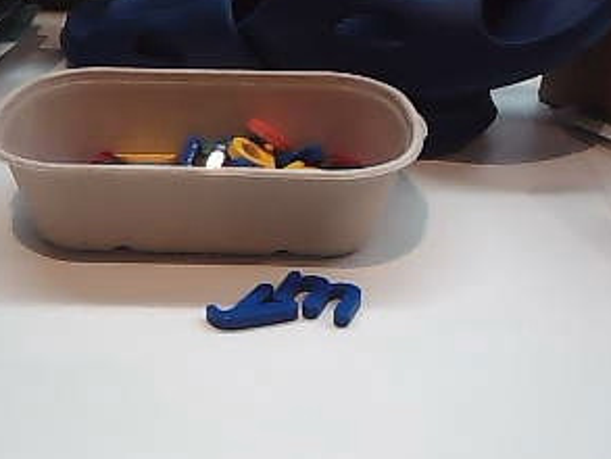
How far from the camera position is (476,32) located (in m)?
0.47

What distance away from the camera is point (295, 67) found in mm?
509

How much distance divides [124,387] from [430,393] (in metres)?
0.11

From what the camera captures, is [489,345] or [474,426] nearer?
[474,426]

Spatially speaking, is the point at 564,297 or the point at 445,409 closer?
the point at 445,409

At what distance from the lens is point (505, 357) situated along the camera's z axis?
359 millimetres

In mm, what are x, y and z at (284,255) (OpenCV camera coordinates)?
(-9, 11, 418)

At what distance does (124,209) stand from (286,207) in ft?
0.22

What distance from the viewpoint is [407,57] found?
0.48 meters

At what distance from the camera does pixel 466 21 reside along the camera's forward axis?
18.36 inches

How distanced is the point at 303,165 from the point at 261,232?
2.42 inches

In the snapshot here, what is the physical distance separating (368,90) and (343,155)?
33 millimetres

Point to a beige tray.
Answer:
(207,159)

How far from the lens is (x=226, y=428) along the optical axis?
0.32 meters

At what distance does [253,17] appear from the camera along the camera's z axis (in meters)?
0.52

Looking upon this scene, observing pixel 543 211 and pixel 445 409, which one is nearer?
pixel 445 409

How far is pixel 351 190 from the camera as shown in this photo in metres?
0.39

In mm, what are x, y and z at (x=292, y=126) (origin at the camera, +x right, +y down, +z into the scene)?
(-6, -50, 473)
